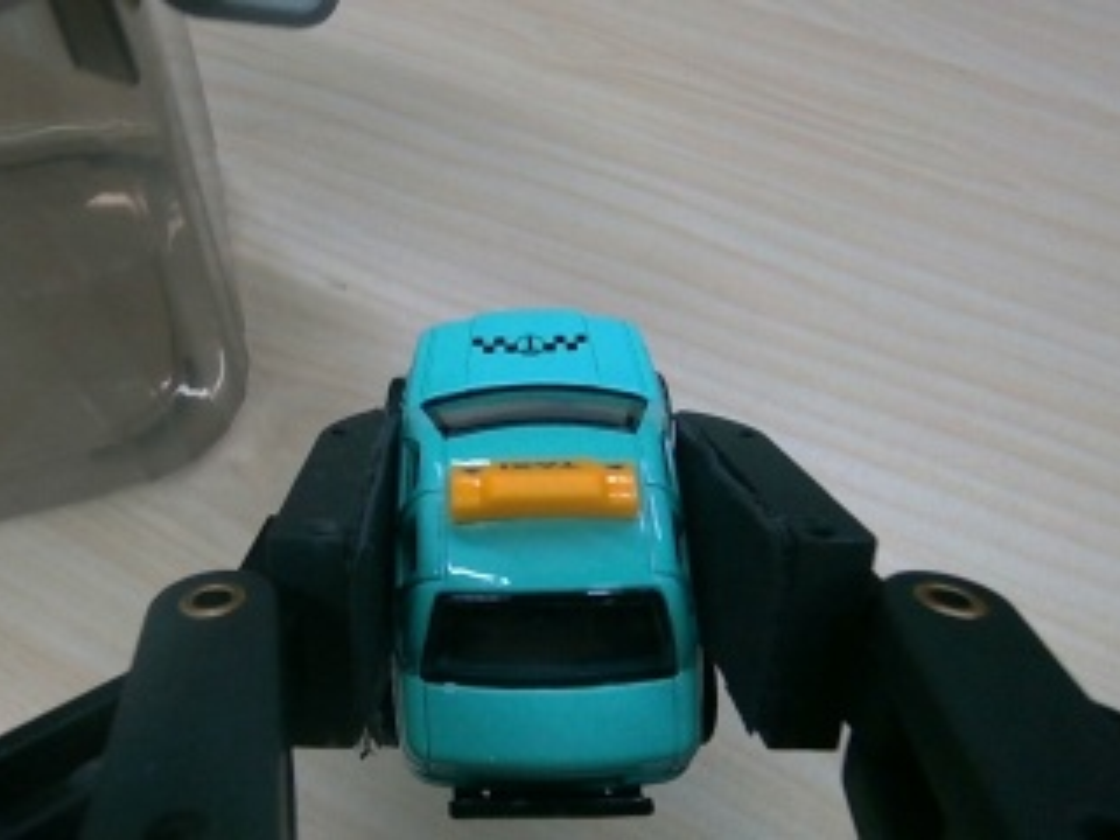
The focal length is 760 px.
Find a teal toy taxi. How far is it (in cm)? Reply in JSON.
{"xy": [551, 687], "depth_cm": 7.4}
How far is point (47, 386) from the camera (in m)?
0.188
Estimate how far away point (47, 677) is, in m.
0.156
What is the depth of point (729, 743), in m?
0.153
